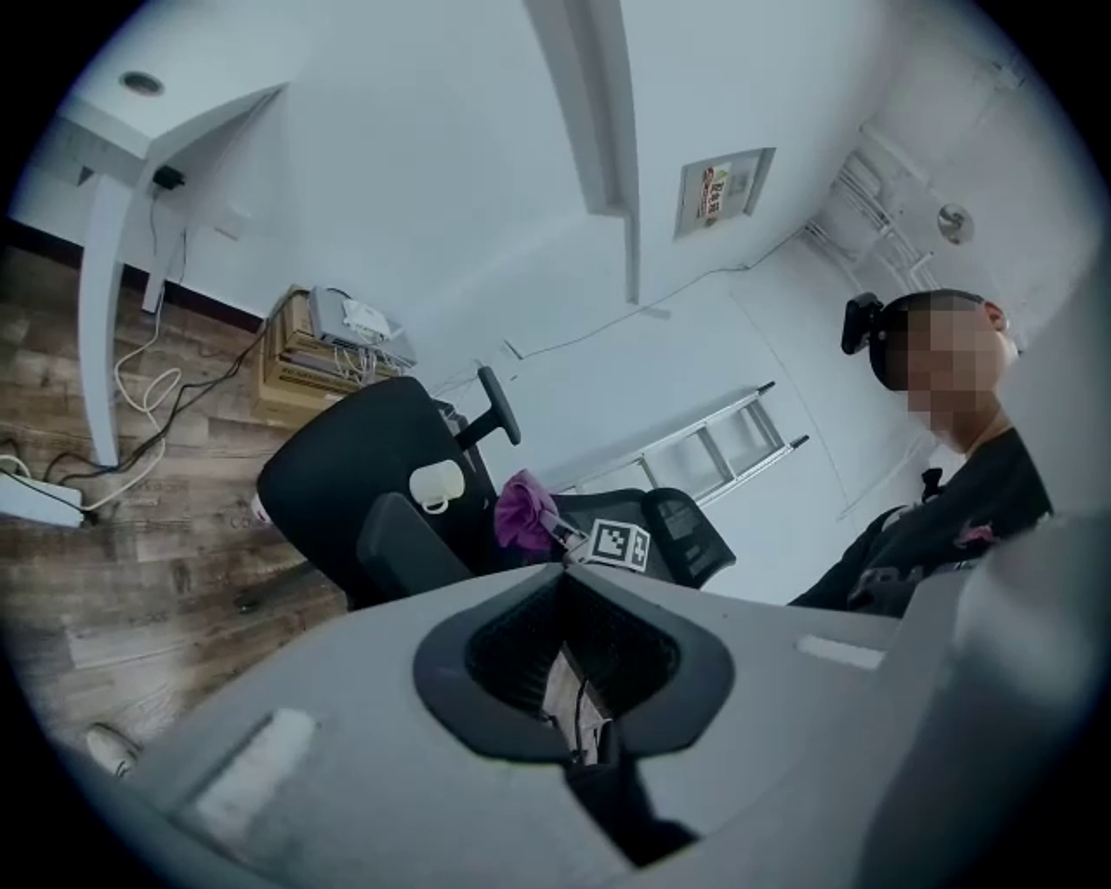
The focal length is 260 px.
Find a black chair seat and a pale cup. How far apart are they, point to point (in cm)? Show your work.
Black chair seat: at (330, 478), depth ≈ 32.6 cm
Pale cup: at (438, 487), depth ≈ 49.6 cm
Difference in the image plane ≈ 11.4 cm
Depth difference = 49.6 - 32.6 = 17.0 cm
Distance = √(difference in the image plane² + depth difference²) = √(11.4² + 17.0²) = 20.5 cm
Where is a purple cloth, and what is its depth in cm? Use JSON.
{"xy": [523, 514], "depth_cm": 48.9}
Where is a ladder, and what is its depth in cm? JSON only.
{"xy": [712, 443], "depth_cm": 124.3}
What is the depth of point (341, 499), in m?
0.33
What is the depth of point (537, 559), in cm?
48.6
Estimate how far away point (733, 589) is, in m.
1.25
